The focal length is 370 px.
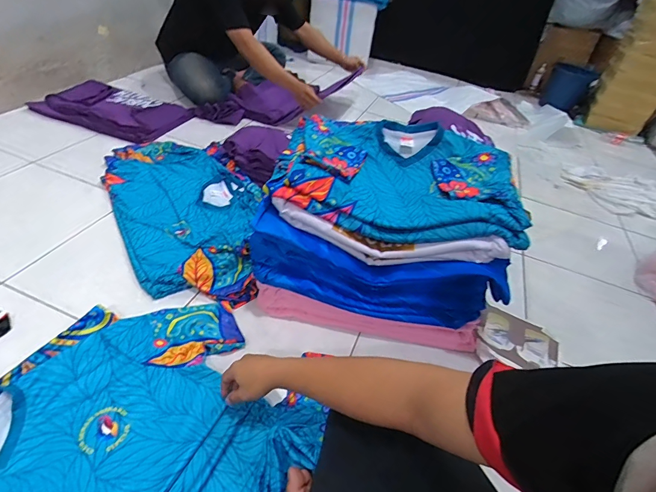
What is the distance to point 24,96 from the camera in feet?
5.038

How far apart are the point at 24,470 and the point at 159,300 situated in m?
0.370

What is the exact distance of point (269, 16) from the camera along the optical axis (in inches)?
88.93

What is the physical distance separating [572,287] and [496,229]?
2.405ft

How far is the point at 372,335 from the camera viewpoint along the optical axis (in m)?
0.880

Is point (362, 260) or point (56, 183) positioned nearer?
point (362, 260)

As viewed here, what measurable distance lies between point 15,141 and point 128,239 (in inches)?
29.90

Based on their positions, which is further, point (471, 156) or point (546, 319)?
point (546, 319)

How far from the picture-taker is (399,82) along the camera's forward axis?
2564 mm

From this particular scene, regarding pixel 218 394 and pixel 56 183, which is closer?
pixel 218 394

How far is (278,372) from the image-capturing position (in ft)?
1.935

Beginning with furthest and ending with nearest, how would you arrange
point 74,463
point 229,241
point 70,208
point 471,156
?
1. point 70,208
2. point 229,241
3. point 471,156
4. point 74,463

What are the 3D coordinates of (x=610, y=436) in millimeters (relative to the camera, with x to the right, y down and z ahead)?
(240, 162, 311)

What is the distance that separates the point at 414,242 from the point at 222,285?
47.2 cm

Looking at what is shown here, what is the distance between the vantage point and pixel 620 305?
1183 millimetres

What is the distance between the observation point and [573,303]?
3.768ft

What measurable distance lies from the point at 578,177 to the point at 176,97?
203.1 centimetres

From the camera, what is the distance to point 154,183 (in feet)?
3.791

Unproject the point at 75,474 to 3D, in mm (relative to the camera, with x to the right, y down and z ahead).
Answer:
(-404, 366, 585)

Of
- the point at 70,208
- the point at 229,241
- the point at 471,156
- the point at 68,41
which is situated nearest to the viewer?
the point at 471,156

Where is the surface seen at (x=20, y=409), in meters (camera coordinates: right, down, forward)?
(-0.535, 0.286, 0.638)

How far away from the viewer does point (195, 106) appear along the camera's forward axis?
5.343 feet

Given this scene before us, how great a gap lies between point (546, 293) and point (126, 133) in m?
1.610
